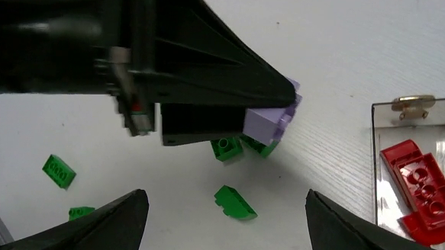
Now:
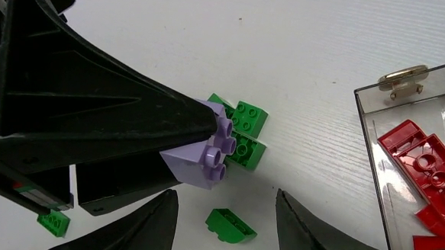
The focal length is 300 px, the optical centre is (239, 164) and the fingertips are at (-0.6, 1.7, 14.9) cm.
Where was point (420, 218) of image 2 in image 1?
[405, 223]
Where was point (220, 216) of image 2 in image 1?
[229, 192]
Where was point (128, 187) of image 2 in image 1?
[202, 129]
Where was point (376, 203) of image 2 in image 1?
[370, 205]
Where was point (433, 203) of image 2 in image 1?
[420, 210]
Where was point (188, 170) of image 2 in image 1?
[261, 128]
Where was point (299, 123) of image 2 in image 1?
[314, 125]
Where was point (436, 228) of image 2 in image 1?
[416, 233]
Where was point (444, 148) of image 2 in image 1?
[436, 166]
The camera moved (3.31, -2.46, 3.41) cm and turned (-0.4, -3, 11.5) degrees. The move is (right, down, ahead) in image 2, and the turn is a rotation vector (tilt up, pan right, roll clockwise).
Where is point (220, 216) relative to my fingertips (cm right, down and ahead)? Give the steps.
In image 1: (229, 192)
Lens distortion: small
Without the rotation = (229, 192) rotated by (0.4, 3, -11.5) degrees = (250, 190)
Shift in x = 250 - 220 = 30 px
Pixels from centre = 250 - 239 = 11 px
Depth = (focal length · move right - pixels from centre · move ahead) / shift = (300 · 3.31 - 11 · 3.41) / 30 = (993 - 37.51) / 30 = 955.49 / 30 = 31.8 cm
Right of the camera = (x - centre x) · depth / focal length = (220 - 239) · 31.8 / 300 = -2.0 cm
Down from the camera = (y - centre y) · depth / focal length = (216 - 164) · 31.8 / 300 = 5.5 cm
Offset = (right, down, depth) - fingertips = (-2.0, 5.5, 31.8) - (-0.6, 1.7, 14.9) = (-1.4, 3.8, 16.9) cm
If I closed now, would that point be between the fingertips? no
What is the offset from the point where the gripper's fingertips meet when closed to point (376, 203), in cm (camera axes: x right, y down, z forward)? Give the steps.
In image 1: (370, 205)
Lens distortion: small
Without the rotation = (370, 205) rotated by (0.4, 3, -11.5) degrees = (395, 175)
Shift in y = 175 - 203 = -28 px
Pixels from centre = 175 - 164 = 11 px
Depth = (focal length · move down - pixels from centre · move ahead) / shift = (300 · (-2.46) - 11 · 3.41) / (-28) = (-738 - 37.51) / (-28) = -775.51 / (-28) = 27.7 cm
Right of the camera ≈ 12.8 cm
Down from the camera ≈ 3.6 cm
Offset = (right, down, depth) - fingertips = (12.8, 3.6, 27.7) - (-0.6, 1.7, 14.9) = (13.4, 1.9, 12.8) cm
If I closed now, would that point be between the fingertips? no
